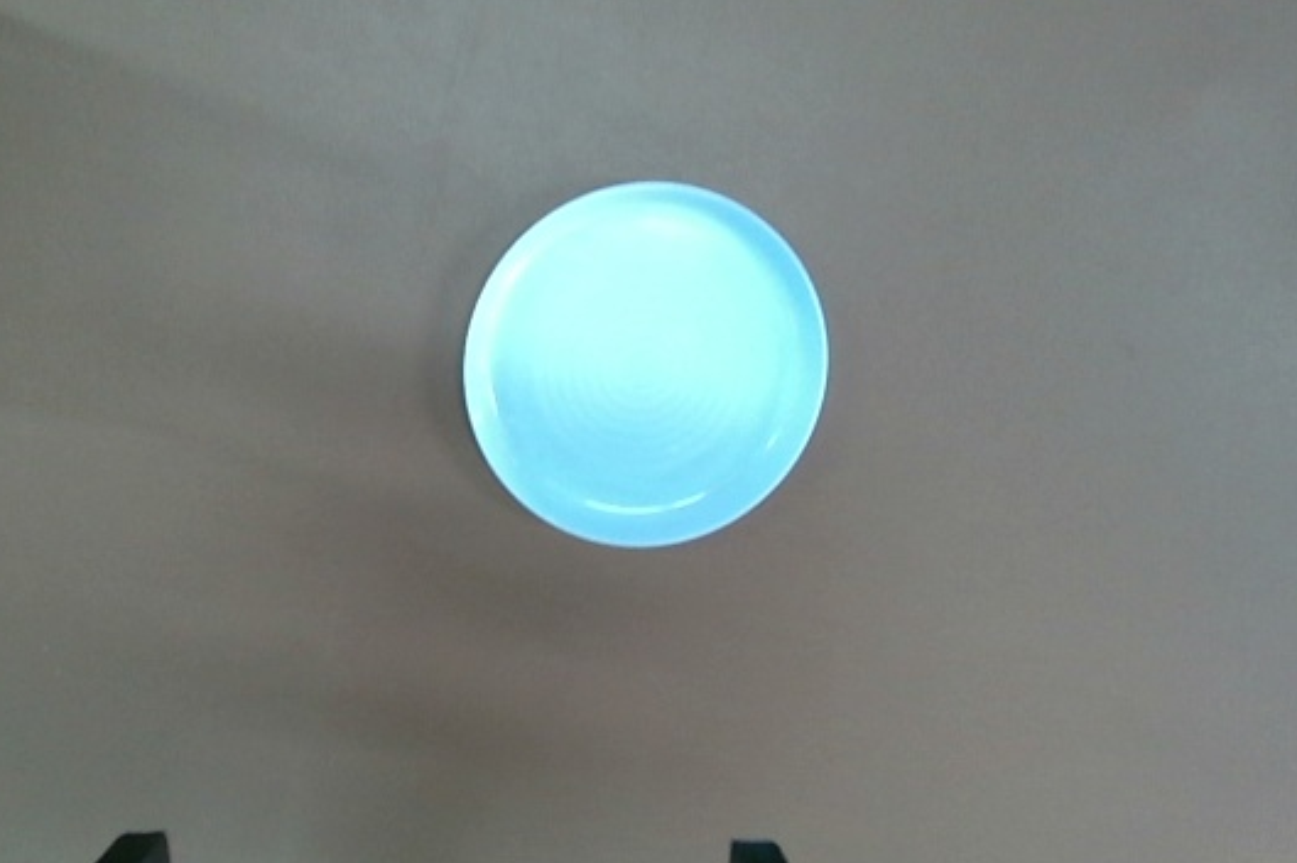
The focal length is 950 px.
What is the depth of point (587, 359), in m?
0.495
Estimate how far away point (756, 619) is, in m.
0.545
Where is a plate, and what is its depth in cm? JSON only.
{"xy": [648, 361], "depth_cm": 49.6}
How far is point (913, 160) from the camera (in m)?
0.468
